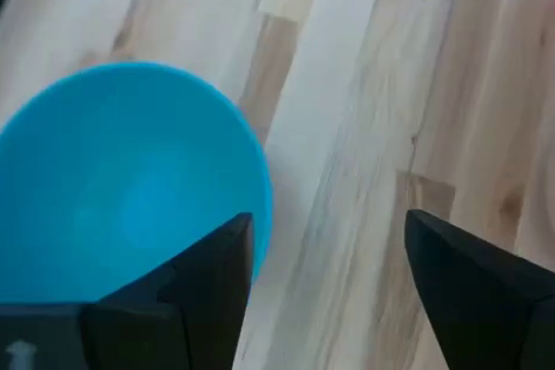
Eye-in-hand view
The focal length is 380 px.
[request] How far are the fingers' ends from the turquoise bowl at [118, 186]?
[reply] around 18.4 cm
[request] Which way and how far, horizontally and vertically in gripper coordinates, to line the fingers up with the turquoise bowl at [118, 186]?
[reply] left by 12.3 cm / down by 4.4 cm
